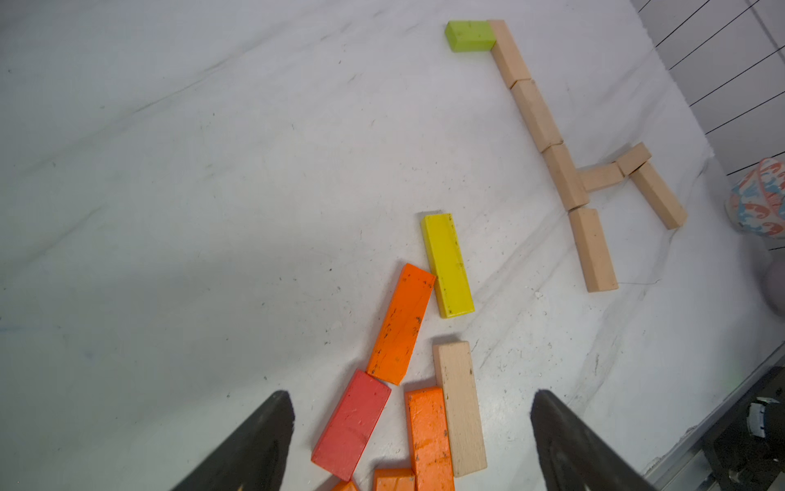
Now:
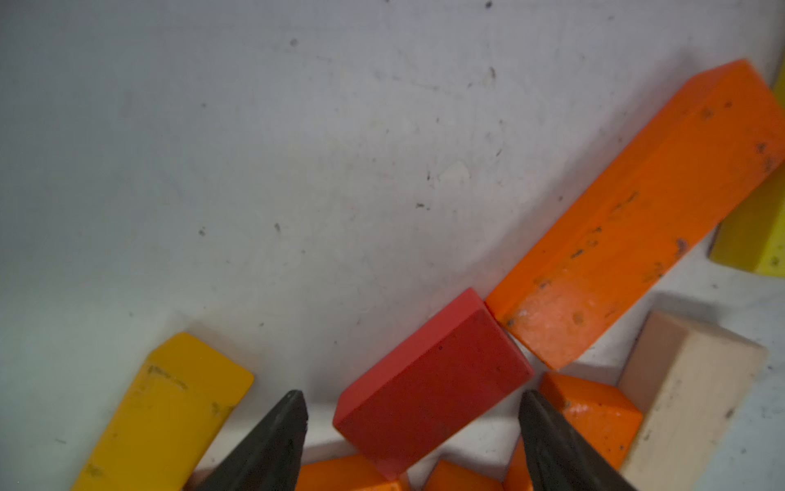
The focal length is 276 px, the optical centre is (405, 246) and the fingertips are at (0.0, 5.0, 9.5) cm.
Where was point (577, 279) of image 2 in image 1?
[390, 344]
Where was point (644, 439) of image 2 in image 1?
[447, 399]
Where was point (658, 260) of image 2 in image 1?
[414, 326]
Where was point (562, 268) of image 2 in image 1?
[383, 343]
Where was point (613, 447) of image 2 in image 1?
[438, 409]
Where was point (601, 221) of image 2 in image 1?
[389, 321]
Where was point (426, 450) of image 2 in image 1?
[359, 454]
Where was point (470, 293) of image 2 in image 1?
[357, 370]
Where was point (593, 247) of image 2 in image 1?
[390, 331]
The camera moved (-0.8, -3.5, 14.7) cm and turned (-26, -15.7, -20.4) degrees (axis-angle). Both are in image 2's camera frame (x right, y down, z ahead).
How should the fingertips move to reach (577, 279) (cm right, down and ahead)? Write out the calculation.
In image 1: (390, 344)
Lens distortion: small
Without the rotation = (390, 344) rotated by (26, 15.7, 20.4) degrees = (455, 220)
Shift in x = 455 - 577 = -122 px
Pixels from centre = 455 - 405 = 50 px
Depth = (focal length × move right - pixels from centre × move ahead) / shift = (276 × (-0.8) - 50 × 14.7) / (-122) = (-220.8 - 735) / (-122) = -955.8 / (-122) = 7.8 cm
Right of the camera = (x - centre x) × depth / focal length = (577 - 405) × 7.8 / 276 = 4.9 cm
Down from the camera = (y - centre y) × depth / focal length = (279 - 246) × 7.8 / 276 = 0.9 cm
From the fingertips = (right, down, depth) - fingertips = (4.9, 0.9, 7.8) - (0.0, 5.0, 9.5) = (4.9, -4.1, -1.7) cm
Would closing now pinch that exact spot? no
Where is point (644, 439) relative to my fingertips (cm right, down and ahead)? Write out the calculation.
In image 1: (447, 399)
Lens distortion: small
Without the rotation = (447, 399) rotated by (26, 15.7, 20.4) degrees = (485, 283)
Shift in x = 485 - 644 = -159 px
Pixels from centre = 485 - 405 = 80 px
Depth = (focal length × move right - pixels from centre × move ahead) / shift = (276 × (-0.8) - 80 × 14.7) / (-159) = (-220.8 - 1176) / (-159) = -1396.8 / (-159) = 8.8 cm
Right of the camera ≈ 7.6 cm
Down from the camera ≈ 5.8 cm
From the fingertips = (right, down, depth) - fingertips = (7.6, 5.8, 8.8) - (0.0, 5.0, 9.5) = (7.6, 0.8, -0.7) cm
Would closing now pinch that exact spot? no
